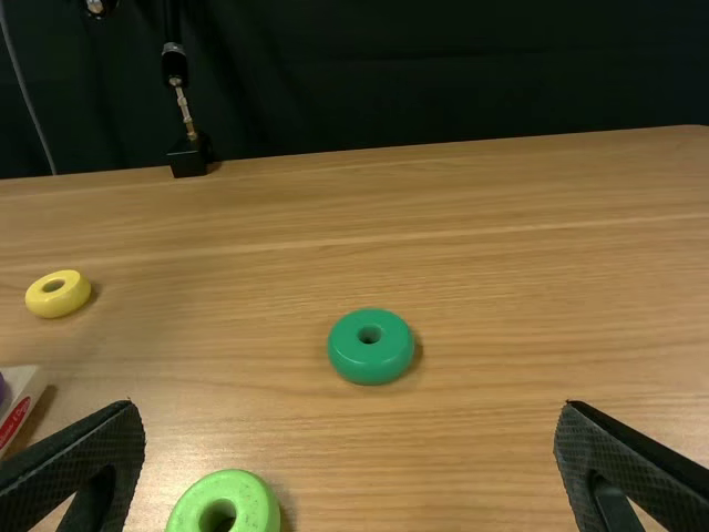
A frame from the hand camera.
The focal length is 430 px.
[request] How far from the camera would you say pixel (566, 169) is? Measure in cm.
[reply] about 50 cm
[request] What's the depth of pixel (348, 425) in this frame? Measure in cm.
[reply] about 26 cm
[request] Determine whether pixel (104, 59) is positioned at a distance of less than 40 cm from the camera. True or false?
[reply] false
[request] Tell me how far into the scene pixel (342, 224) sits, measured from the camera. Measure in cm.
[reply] about 44 cm
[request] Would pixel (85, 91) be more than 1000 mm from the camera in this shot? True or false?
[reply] false
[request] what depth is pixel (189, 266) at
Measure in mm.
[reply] about 407 mm
